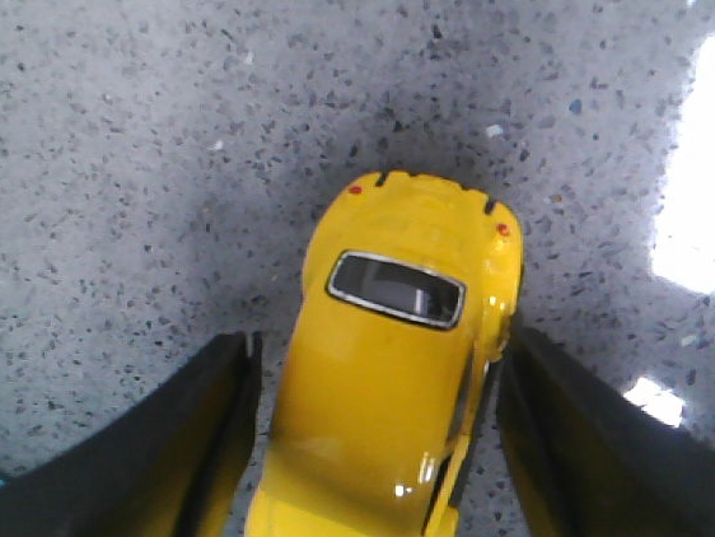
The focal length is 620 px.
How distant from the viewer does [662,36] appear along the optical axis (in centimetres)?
12.7

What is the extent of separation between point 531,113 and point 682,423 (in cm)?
7.6

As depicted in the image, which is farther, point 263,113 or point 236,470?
point 263,113

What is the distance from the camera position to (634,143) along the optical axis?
0.13 metres

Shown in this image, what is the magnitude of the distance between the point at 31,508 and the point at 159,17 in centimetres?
13.2

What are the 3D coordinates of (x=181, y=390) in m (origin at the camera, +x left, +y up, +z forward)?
(0.026, -0.018, 0.095)

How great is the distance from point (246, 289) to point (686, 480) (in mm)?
120

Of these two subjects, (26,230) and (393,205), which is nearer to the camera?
(393,205)

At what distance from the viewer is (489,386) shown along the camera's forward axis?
0.487 feet

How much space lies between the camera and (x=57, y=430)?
19.8 centimetres

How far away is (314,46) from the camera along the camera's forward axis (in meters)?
0.15

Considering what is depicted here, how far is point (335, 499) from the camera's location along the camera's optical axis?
115 mm

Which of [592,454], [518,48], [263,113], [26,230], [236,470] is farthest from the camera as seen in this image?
[26,230]

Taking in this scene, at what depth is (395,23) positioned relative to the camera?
143 mm

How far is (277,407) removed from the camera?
0.392ft

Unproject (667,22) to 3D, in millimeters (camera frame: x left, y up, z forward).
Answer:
(-64, 51, 126)

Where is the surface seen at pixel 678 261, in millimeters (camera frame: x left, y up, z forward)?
(-69, 2, 134)

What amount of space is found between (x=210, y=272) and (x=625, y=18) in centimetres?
11.8

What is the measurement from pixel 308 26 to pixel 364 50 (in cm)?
1.6

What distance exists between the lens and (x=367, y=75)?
14.8cm

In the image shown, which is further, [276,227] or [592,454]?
[276,227]

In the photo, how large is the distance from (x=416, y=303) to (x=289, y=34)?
0.08 m

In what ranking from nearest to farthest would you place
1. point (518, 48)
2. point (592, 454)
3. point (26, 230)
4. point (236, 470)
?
1. point (592, 454)
2. point (236, 470)
3. point (518, 48)
4. point (26, 230)
